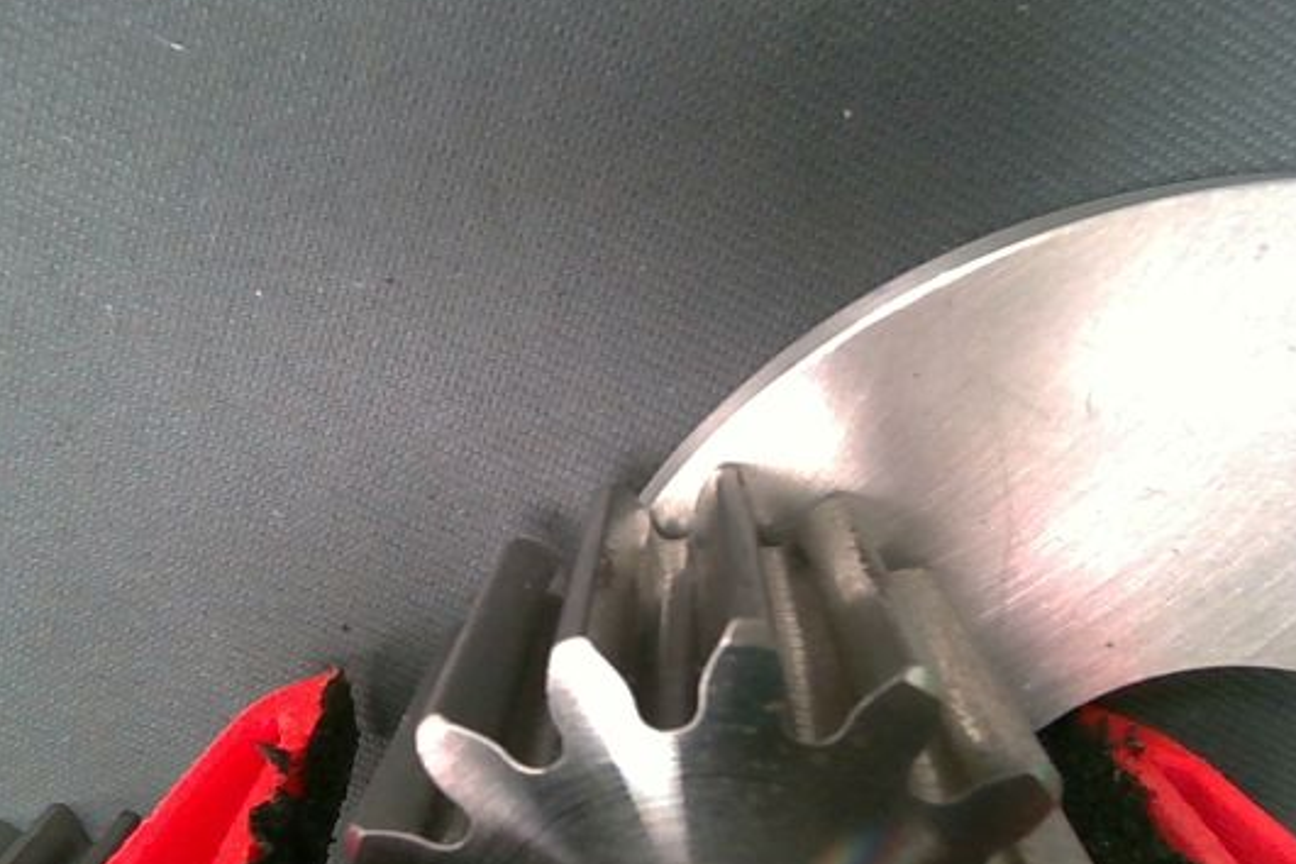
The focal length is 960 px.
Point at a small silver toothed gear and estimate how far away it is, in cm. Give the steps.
Location: (711, 813)
Edge pixels: (379, 772), (1053, 772)
Apparent size = 1053 − 379 = 674 px
True size ≈ 4.8 cm
Depth = focal length × true size ÷ apparent size = 960 × 4.8 ÷ 674 = 6.8 cm
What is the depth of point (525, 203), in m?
0.083
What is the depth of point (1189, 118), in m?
0.077
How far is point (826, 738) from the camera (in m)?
0.063
